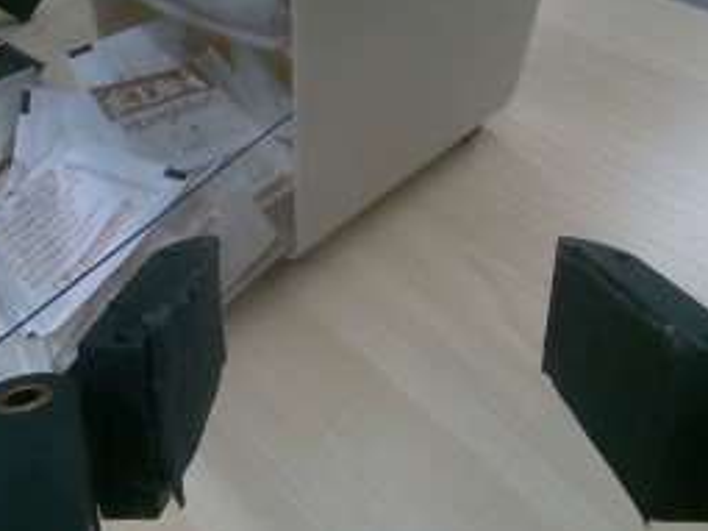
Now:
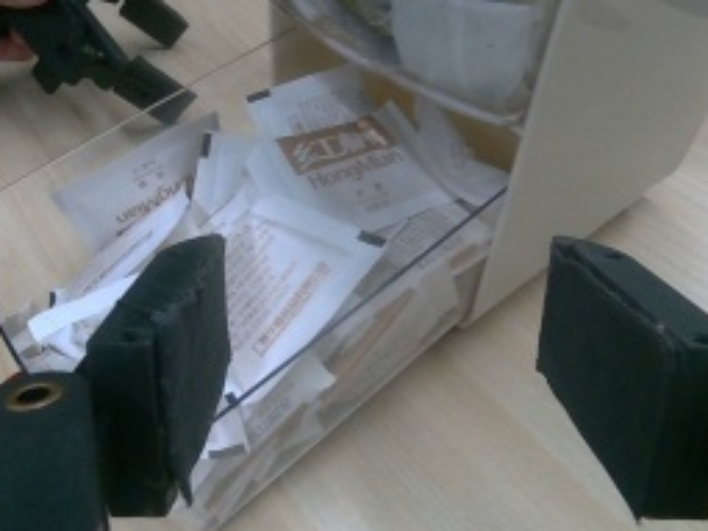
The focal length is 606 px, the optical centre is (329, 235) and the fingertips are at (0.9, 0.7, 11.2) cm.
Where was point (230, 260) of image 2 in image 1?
[28, 203]
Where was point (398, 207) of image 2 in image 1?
[214, 146]
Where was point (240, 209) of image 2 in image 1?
[55, 160]
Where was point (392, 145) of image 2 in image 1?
[211, 89]
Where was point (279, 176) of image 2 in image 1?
[93, 124]
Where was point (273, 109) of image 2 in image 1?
[95, 63]
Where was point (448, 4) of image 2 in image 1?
out of view
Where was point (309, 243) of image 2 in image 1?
[115, 183]
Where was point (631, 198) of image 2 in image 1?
[466, 128]
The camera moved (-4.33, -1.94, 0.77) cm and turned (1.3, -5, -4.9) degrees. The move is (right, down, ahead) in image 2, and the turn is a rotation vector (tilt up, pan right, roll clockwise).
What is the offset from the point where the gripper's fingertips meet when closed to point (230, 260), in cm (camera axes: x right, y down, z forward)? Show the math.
Same point in image 1: (28, 203)
Lens distortion: small
Corrected for the turn = (28, 203) rotated by (-1.3, 5, 4.9) degrees = (95, 195)
Disparity in x = 95 - 230 = -135 px
Pixels from centre = 95 - 329 = -234 px
Depth = (focal length * move right - pixels from centre * move ahead) / disparity = (606 * (-4.33) - (-234) * 0.77) / (-135) = (-2623.98 - (-180.18)) / (-135) = -2443.8 / (-135) = 18.1 cm
Right of the camera = (x - centre x) * depth / focal length = (230 - 329) * 18.1 / 606 = -3.0 cm
Down from the camera = (y - centre y) * depth / focal length = (260 - 235) * 18.1 / 606 = 0.7 cm
From the fingertips = (right, down, depth) - fingertips = (-3.0, 0.7, 18.1) - (0.9, 0.7, 11.2) = (-3.9, 0.0, 6.9) cm
If I closed now, would that point be between the fingertips? no
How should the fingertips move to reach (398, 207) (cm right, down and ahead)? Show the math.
Same point in image 1: (214, 146)
Lens distortion: small
Corrected for the turn = (214, 146) rotated by (-1.3, 5, 4.9) degrees = (276, 154)
Disparity in x = 276 - 398 = -122 px
Pixels from centre = 276 - 329 = -53 px
Depth = (focal length * move right - pixels from centre * move ahead) / disparity = (606 * (-4.33) - (-53) * 0.77) / (-122) = (-2623.98 - (-40.81)) / (-122) = -2583.17 / (-122) = 21.2 cm
Right of the camera = (x - centre x) * depth / focal length = (398 - 329) * 21.2 / 606 = 2.4 cm
Down from the camera = (y - centre y) * depth / focal length = (207 - 235) * 21.2 / 606 = -1.0 cm
From the fingertips = (right, down, depth) - fingertips = (2.4, -1.0, 21.2) - (0.9, 0.7, 11.2) = (1.5, -1.7, 10.0) cm
If I closed now, would that point be between the fingertips? no
